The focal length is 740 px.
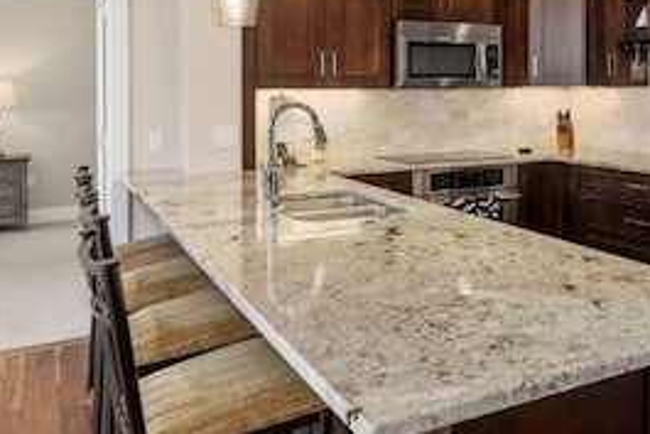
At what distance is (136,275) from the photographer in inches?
110

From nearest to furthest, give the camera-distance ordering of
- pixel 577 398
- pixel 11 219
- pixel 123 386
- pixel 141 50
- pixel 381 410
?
pixel 381 410, pixel 577 398, pixel 123 386, pixel 141 50, pixel 11 219

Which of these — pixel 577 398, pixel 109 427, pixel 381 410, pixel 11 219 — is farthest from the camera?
pixel 11 219

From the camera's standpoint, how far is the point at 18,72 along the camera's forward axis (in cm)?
809

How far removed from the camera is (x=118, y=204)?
14.2 ft

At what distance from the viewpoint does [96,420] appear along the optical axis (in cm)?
300

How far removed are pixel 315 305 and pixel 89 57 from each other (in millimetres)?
7306

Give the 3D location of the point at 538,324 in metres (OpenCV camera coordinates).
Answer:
(0.40, 0.20, 1.37)

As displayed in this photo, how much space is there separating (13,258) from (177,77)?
296 centimetres

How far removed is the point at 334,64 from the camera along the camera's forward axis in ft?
14.4

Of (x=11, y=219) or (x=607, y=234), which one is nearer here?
(x=607, y=234)

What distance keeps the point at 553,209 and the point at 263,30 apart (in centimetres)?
206

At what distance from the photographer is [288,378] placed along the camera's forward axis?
6.03 ft

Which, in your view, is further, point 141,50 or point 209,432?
point 141,50

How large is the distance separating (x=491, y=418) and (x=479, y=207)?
3.15 m

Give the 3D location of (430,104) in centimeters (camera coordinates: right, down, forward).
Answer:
(72, -77, 500)

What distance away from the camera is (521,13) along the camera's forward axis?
4778mm

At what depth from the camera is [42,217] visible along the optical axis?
8.23m

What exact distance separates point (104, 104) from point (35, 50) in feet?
14.1

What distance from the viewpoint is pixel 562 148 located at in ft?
16.2

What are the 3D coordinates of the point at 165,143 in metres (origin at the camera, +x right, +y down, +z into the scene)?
(-0.82, -0.42, 4.33)

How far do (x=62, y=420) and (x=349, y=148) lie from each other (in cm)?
218

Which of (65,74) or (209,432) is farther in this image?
(65,74)
